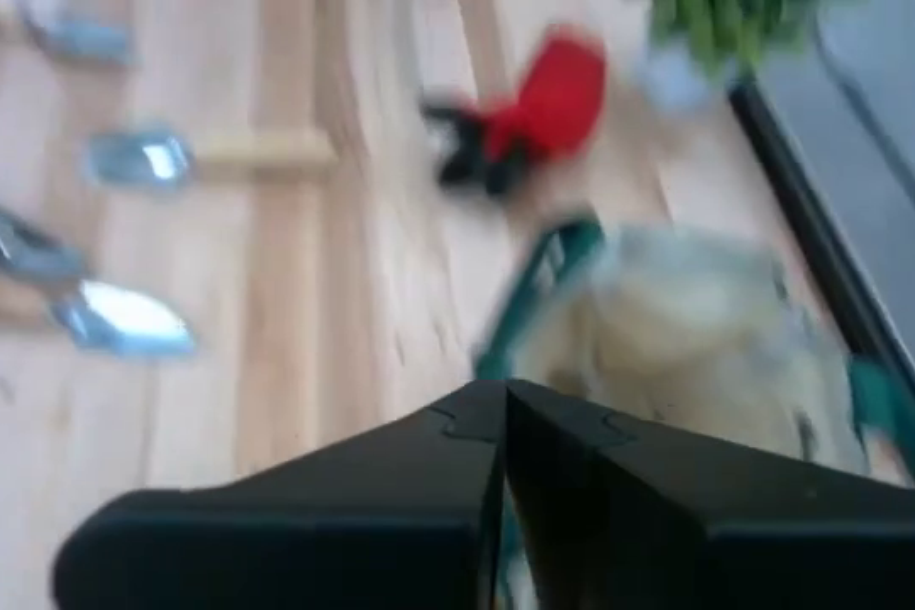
The estimated distance from the wooden handle at (x=275, y=149) to the silver trowel blade at (x=117, y=321) is 6.2 inches.
Measured end to end, the silver trowel blade at (x=117, y=321) is approximately 3.2 inches.
The silver trowel blade at (x=117, y=321) is at a depth of 12.6 inches.
Along the camera's viewing axis, the wooden handle at (x=275, y=149) is 15.6 inches out.
